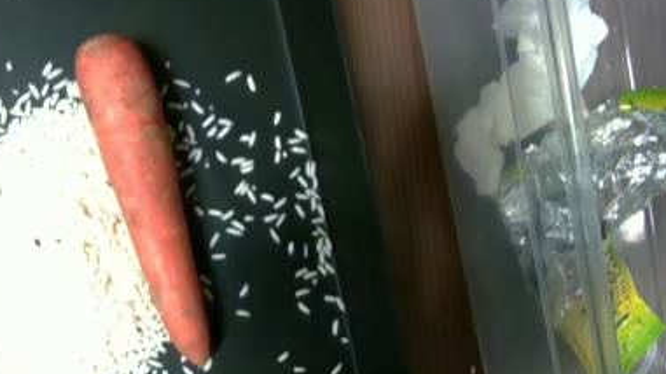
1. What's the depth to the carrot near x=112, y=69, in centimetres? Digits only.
21.5
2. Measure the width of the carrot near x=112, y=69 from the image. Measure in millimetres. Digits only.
23
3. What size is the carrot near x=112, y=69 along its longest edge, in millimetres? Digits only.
136
